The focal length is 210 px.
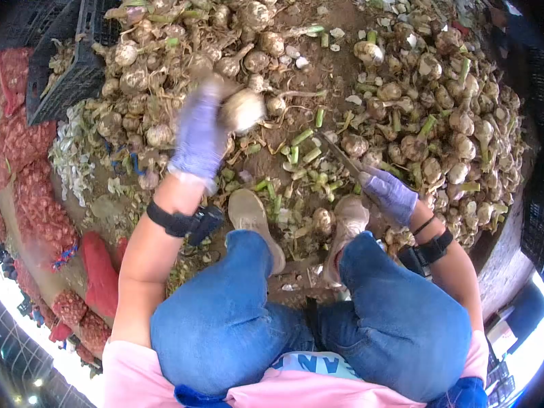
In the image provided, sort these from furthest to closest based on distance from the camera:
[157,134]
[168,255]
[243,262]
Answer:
[157,134] > [243,262] > [168,255]

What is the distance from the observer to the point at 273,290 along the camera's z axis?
0.635 metres

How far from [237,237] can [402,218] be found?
304 millimetres

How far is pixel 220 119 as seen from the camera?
0.819 ft

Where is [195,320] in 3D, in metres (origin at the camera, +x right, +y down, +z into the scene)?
(-0.069, 0.105, 0.158)

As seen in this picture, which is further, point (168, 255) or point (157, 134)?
point (157, 134)

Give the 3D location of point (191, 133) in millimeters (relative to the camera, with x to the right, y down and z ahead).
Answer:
(-90, -79, 212)

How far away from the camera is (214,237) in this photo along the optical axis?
60.8 centimetres

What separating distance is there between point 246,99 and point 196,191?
133mm

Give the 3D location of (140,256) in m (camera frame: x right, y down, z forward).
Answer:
(-0.170, 0.068, 0.225)

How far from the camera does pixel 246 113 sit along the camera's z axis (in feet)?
0.821

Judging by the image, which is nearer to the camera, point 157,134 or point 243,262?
point 243,262

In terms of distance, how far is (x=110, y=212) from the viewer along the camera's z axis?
624mm

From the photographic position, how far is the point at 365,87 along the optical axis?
0.387 metres

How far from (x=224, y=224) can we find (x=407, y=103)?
1.852ft

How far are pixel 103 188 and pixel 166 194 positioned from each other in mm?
660

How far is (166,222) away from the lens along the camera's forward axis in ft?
0.790

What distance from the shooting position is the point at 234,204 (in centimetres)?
51.8

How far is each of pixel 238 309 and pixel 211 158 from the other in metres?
0.179

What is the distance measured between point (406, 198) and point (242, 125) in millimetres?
275

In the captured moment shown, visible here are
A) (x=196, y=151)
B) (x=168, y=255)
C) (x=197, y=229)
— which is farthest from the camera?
(x=197, y=229)

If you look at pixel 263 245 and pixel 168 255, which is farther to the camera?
pixel 263 245

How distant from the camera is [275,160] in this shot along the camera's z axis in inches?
19.61
